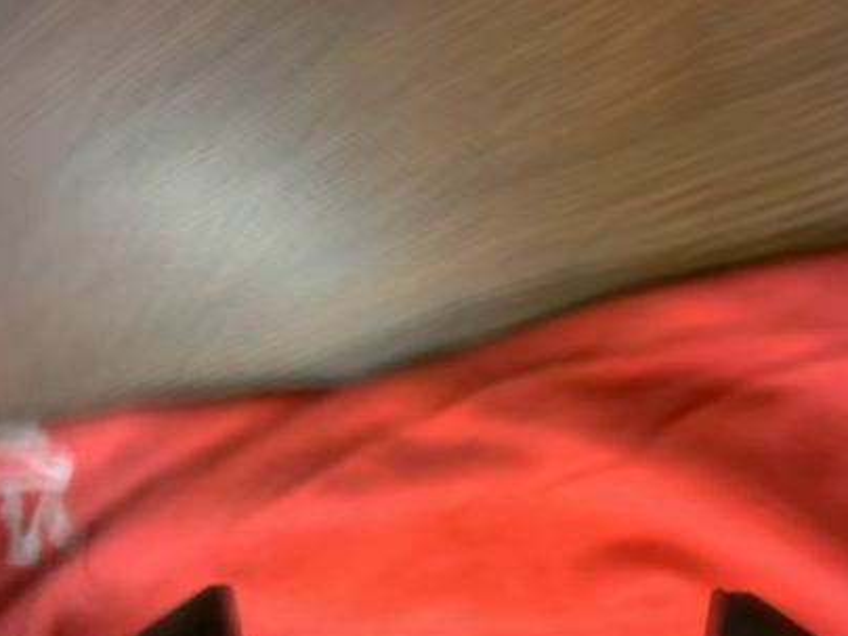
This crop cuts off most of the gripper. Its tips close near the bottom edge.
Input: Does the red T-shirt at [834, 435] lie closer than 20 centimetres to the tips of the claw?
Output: Yes.
